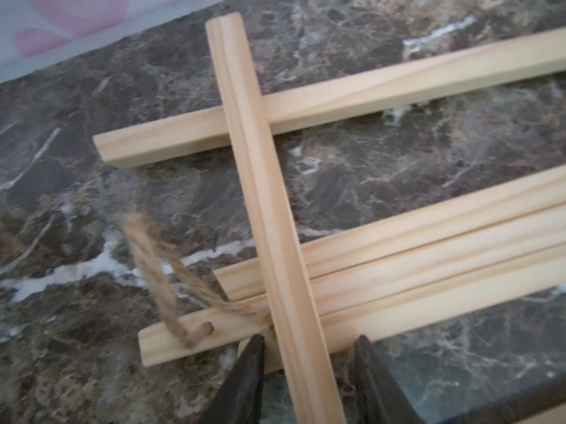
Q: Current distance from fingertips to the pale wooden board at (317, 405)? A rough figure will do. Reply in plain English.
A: Measured from the fingertips, the pale wooden board at (317, 405) is 0.02 m away.
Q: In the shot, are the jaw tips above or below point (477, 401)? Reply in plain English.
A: The jaw tips appear above point (477, 401) in the shot.
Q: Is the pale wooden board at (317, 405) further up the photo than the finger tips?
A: No.
